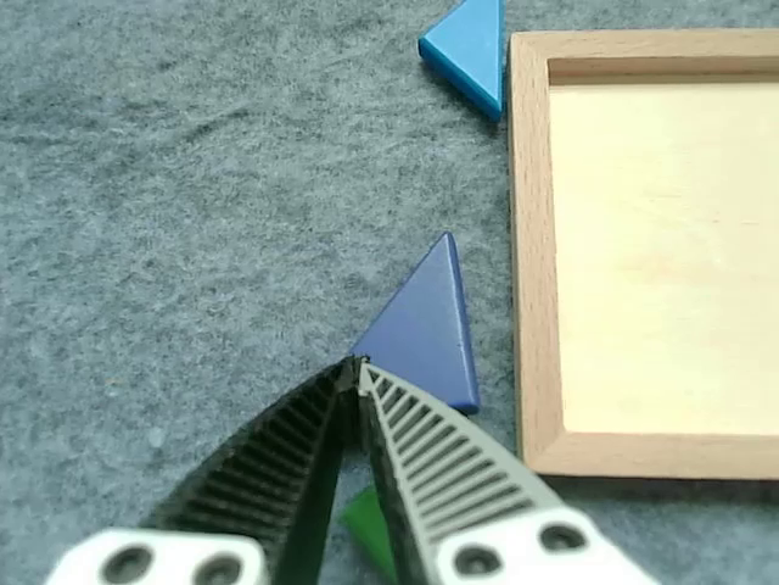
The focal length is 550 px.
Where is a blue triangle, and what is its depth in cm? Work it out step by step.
Position in the image: (460, 48)
Edges: (425, 60), (503, 60)
Apparent size = 503 - 425 = 78 px
True size ~ 2.3 cm
Distance from the camera = focal length * true size / apparent size = 550 * 2.3 / 78 = 16.2 cm
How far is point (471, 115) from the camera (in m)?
0.163
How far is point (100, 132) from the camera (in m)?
0.168
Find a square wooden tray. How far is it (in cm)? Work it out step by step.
Position in the image: (645, 131)
Edges: (644, 31), (644, 475)
Apparent size = 475 - 31 = 444 px
True size ~ 11.9 cm
Distance from the camera = focal length * true size / apparent size = 550 * 11.9 / 444 = 14.7 cm
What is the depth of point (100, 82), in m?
0.171
